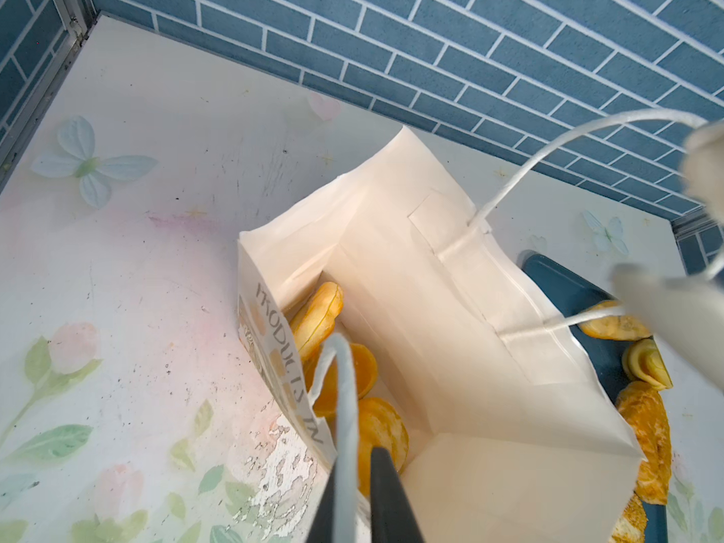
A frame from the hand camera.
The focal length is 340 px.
- Measure the gap from the fingertips to the cream-white paper bag located at <523, 459>. Use centimetres.
- That's about 18.0 cm.
